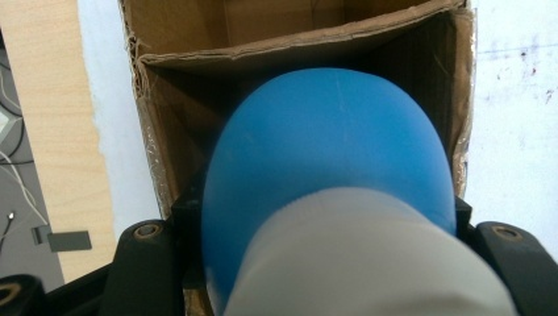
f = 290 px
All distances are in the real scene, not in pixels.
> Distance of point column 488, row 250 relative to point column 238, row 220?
0.066 m.
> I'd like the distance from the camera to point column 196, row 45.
0.150 m.
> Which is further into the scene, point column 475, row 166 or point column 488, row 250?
Point column 475, row 166.
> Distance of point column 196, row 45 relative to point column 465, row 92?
0.125 m.
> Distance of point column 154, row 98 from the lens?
0.094 m.
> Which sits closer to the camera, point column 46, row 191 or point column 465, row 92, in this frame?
Point column 465, row 92.
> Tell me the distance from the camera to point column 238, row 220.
0.080 m.
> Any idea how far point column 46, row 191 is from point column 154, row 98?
0.286 m.
